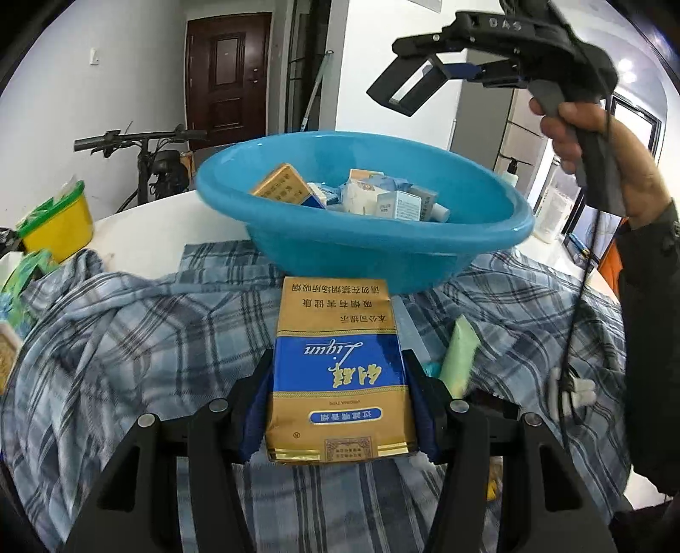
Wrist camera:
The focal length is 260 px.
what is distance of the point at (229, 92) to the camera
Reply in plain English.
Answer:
Roughly 107.2 in from the viewpoint.
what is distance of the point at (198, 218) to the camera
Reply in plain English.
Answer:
Roughly 12.6 in from the viewpoint.
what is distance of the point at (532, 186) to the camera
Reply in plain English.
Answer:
Roughly 62.6 in from the viewpoint.
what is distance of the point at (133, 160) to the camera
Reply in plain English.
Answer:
Roughly 43.2 in from the viewpoint.
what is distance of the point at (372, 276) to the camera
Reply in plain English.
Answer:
Roughly 7.2 in from the viewpoint.
